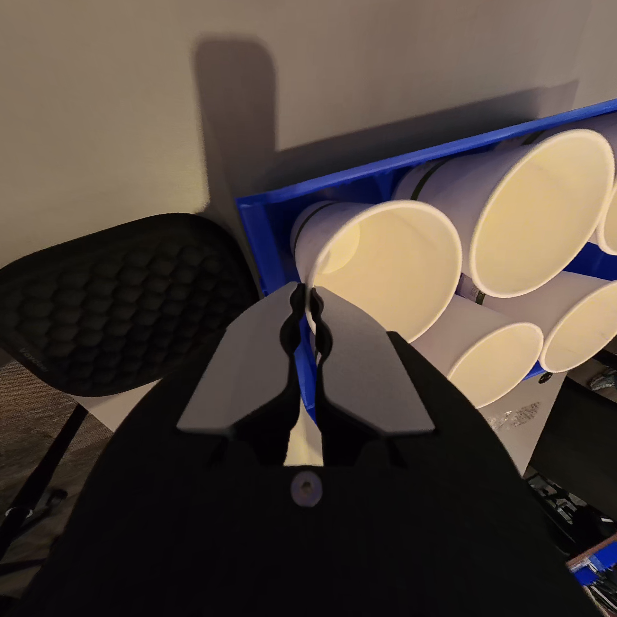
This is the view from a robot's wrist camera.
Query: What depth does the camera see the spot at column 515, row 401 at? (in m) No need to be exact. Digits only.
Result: 0.57
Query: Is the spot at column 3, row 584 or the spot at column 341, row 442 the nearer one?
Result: spot at column 341, row 442
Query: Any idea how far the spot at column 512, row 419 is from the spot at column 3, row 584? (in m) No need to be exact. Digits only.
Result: 2.50
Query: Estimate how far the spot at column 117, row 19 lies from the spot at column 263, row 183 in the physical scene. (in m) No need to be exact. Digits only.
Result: 0.11
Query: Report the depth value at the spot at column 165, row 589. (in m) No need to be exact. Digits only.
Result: 0.04
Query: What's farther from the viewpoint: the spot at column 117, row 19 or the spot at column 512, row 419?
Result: spot at column 512, row 419
